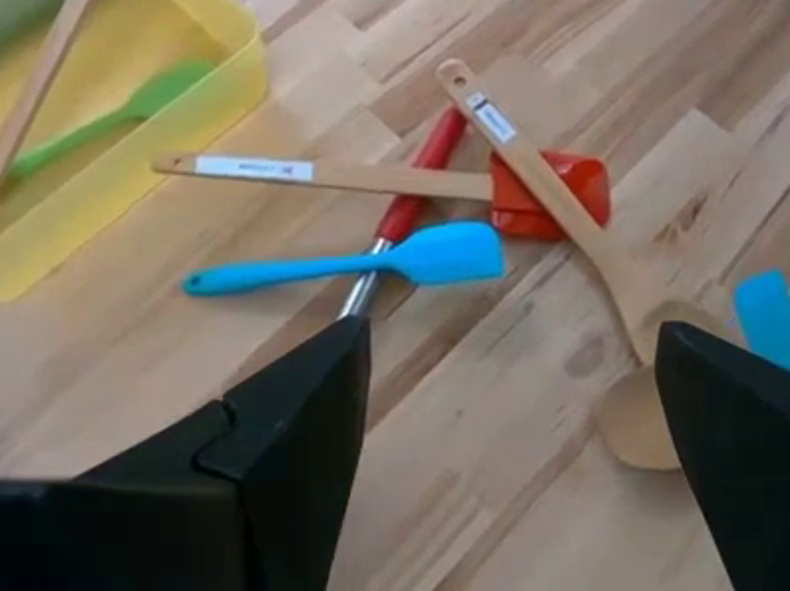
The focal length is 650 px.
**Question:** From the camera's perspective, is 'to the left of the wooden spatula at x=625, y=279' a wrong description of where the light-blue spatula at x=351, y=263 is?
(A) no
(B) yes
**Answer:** A

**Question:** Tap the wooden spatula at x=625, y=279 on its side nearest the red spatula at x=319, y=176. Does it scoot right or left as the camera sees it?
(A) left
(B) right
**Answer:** B

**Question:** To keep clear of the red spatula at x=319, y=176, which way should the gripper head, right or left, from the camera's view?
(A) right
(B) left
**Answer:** A

